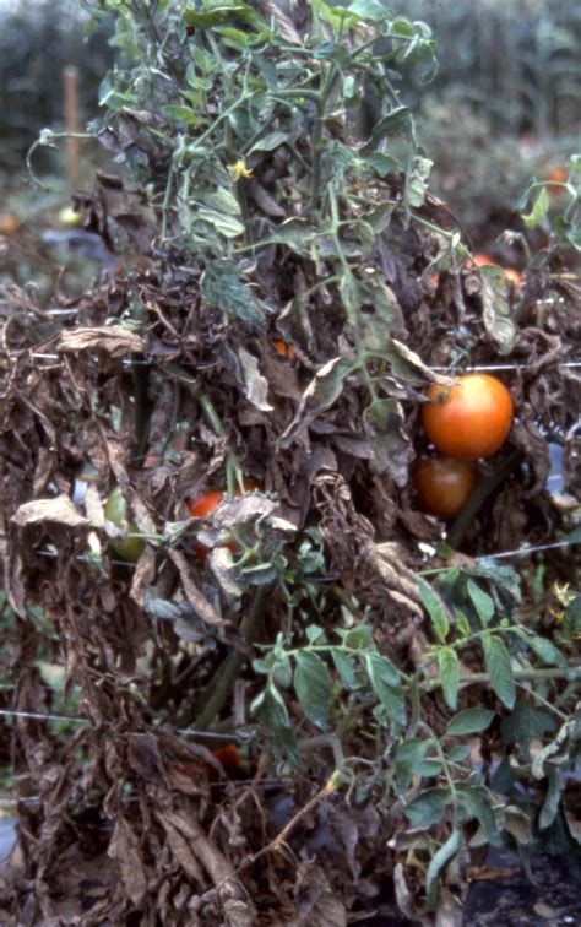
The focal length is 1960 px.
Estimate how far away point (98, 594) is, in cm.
153.6
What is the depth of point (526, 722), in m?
1.517
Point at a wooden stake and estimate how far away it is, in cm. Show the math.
Position in the image: (71, 124)
Opposite edges: (70, 65), (72, 190)
Size in pixels = √((72 − 70)² + (190 − 65)²) = 125 px
True size ≈ 27.9 cm
Distance = focal length × true size ÷ size in pixels = 1960 × 27.9 ÷ 125 = 437.5 cm
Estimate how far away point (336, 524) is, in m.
1.439
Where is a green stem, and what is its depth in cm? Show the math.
Position in the image: (231, 666)
Opposite edges: (201, 730), (266, 587)
Size in pixels = √((266 − 201)² + (730 − 587)²) = 157 px
True size ≈ 13.1 cm
Distance = focal length × true size ÷ size in pixels = 1960 × 13.1 ÷ 157 = 163.5 cm
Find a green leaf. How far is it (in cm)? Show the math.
Position in the image: (440, 867)
Opposite edges: (422, 912), (456, 828)
Size in pixels = √((456 − 422)² + (912 − 828)²) = 91 px
True size ≈ 6.5 cm
Distance = focal length × true size ÷ size in pixels = 1960 × 6.5 ÷ 91 = 140.0 cm
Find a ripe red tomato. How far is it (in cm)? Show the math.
Position in the image: (468, 416)
Opposite edges: (425, 433), (511, 399)
Size in pixels = √((511 − 425)² + (433 − 399)²) = 92 px
True size ≈ 7.4 cm
Distance = focal length × true size ÷ size in pixels = 1960 × 7.4 ÷ 92 = 157.7 cm
